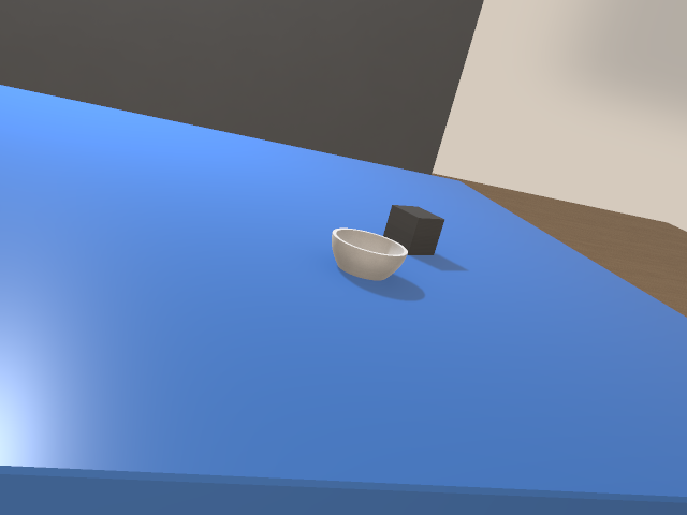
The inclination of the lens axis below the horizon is 16 degrees.
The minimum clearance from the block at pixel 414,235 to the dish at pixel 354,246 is 6 centimetres.
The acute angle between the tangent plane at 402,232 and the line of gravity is 0 degrees.
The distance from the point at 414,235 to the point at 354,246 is 12 centimetres.
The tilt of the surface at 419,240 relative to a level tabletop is 90 degrees.
